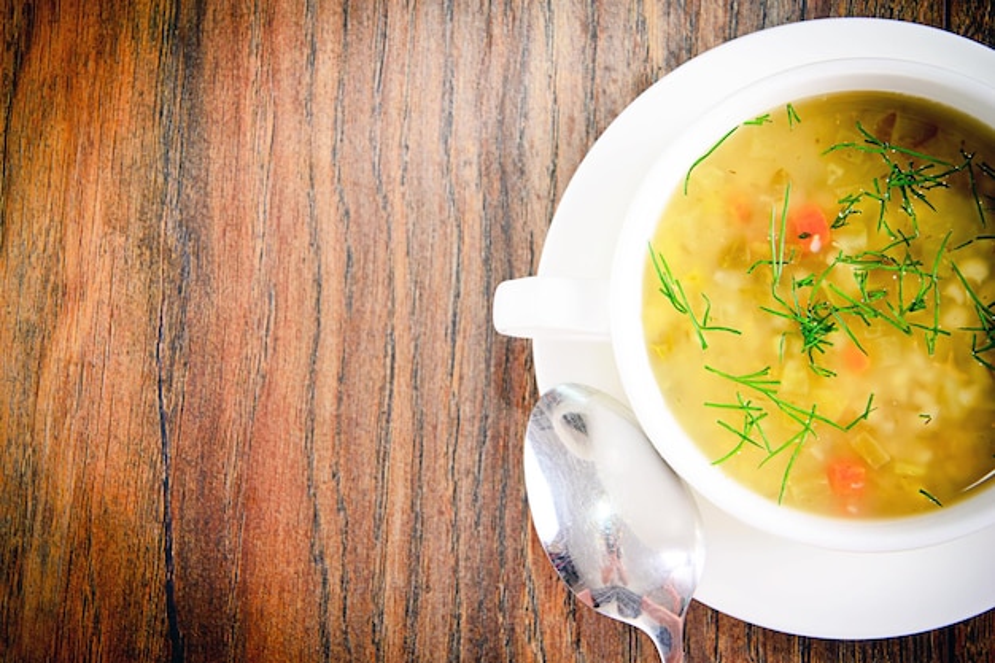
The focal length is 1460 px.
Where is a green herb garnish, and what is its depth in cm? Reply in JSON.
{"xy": [682, 299], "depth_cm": 39.0}
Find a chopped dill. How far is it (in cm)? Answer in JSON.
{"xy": [760, 414], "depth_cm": 38.8}
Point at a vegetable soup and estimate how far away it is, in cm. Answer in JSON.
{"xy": [835, 306], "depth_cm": 38.8}
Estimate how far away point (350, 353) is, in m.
0.46
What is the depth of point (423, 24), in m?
0.46
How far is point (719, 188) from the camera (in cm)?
39.0
